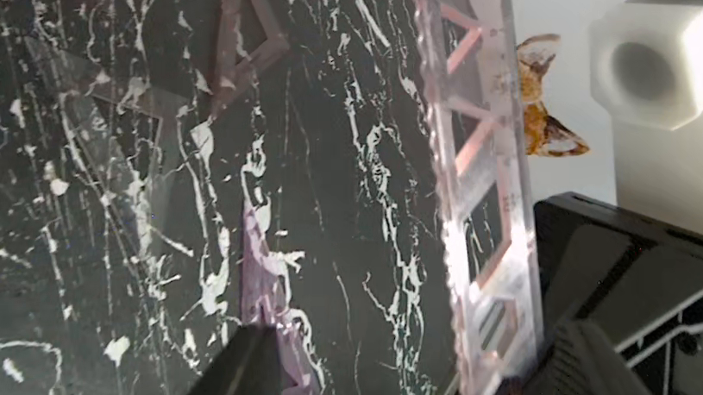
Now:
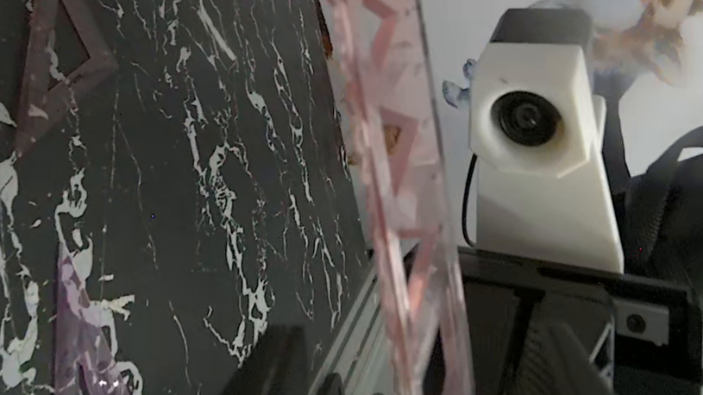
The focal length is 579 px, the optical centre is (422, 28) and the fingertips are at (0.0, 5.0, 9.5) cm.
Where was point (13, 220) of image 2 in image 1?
[209, 173]
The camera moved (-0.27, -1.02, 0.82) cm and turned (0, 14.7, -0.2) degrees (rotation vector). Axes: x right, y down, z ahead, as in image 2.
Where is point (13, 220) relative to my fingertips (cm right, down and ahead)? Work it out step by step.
Match in image 1: (209, 173)
Lens distortion: small
Corrected for the turn = (209, 173) rotated by (0, -14.7, 0.2) degrees = (18, 193)
Disparity in y = 193 − 220 = -27 px
Pixels from centre = 193 − 28 = 165 px
Depth = (focal length × move down − pixels from centre × move ahead) ÷ disparity = (579 × (-1.02) − 165 × 0.82) ÷ (-27) = (-590.58 − 135.3) ÷ (-27) = -725.88 ÷ (-27) = 26.9 cm
Right of the camera ≈ -19.0 cm
Down from the camera ≈ 8.4 cm
From the fingertips = (right, down, depth) − fingertips = (-19.0, 8.4, 26.9) − (0.0, 5.0, 9.5) = (-19.0, 3.4, 17.4) cm
Between the fingers? no
